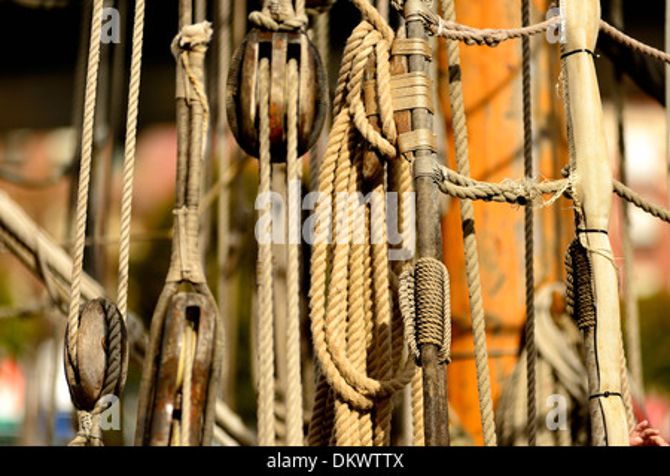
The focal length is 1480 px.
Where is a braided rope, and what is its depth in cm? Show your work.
Position in the image: (264, 281)
Edges: (264, 58), (267, 445)
Size in the image = sqrt((267 - 264)**2 + (445 - 58)**2) = 387 px
Real size ~ 55.8 cm
Depth = focal length * real size / size in the image = 1480 * 55.8 / 387 = 213.4 cm
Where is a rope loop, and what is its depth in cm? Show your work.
Position in the image: (426, 307)
Edges: (422, 258), (439, 362)
Size in the image = sqrt((439 - 422)**2 + (362 - 258)**2) = 105 px
Real size ~ 14.9 cm
Depth = focal length * real size / size in the image = 1480 * 14.9 / 105 = 210.0 cm
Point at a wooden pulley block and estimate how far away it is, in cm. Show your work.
Position in the image: (179, 362)
Edges: (168, 444), (194, 293)
Size in the image = sqrt((194 - 168)**2 + (444 - 293)**2) = 153 px
Real size ~ 21.8 cm
Depth = focal length * real size / size in the image = 1480 * 21.8 / 153 = 210.9 cm
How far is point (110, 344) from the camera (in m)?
2.171
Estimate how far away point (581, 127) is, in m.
2.169
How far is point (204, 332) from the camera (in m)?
2.139
